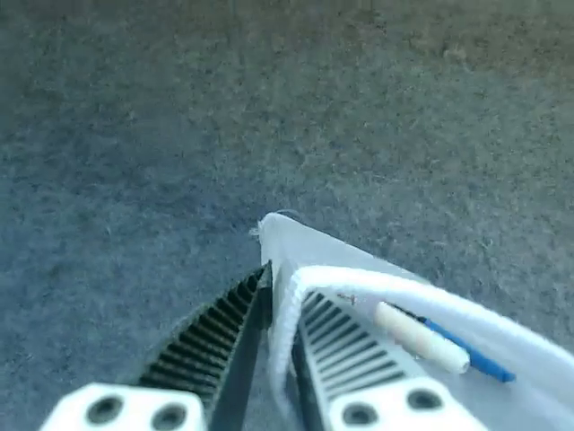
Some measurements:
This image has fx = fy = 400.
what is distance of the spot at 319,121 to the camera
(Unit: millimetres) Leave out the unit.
386
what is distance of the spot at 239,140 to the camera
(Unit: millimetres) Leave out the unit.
375
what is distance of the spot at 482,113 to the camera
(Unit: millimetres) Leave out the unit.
398
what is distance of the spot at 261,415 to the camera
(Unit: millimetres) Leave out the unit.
306
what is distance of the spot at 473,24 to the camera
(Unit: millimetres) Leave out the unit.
433
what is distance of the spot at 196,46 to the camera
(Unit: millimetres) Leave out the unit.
406
